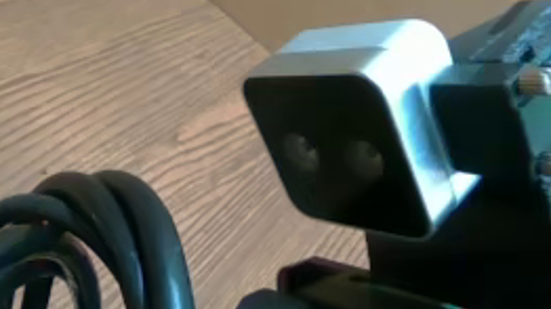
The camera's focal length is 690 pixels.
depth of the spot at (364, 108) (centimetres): 13.9
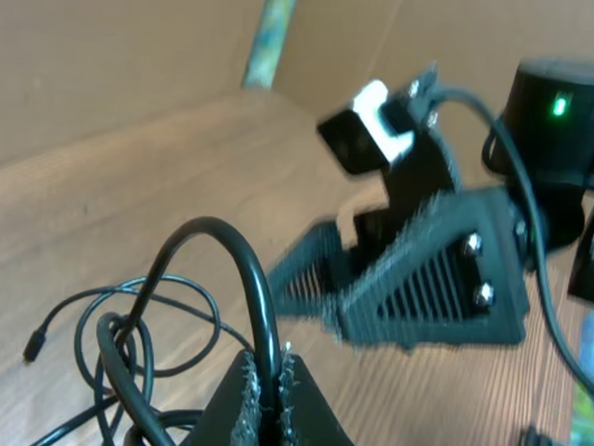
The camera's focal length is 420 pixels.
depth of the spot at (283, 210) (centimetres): 69.0
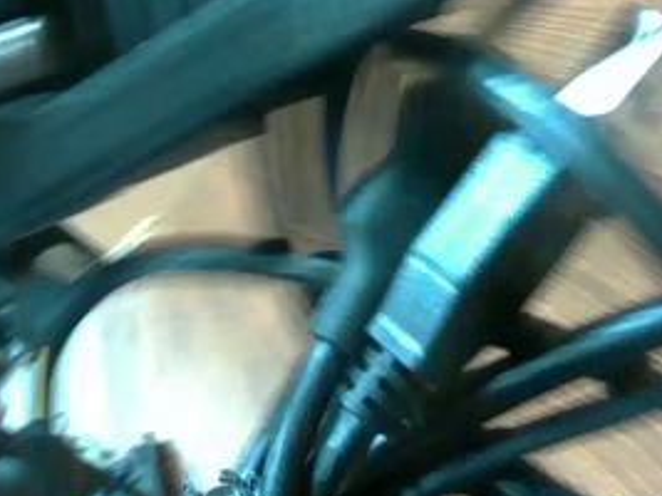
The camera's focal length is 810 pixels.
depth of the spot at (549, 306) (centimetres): 44.1
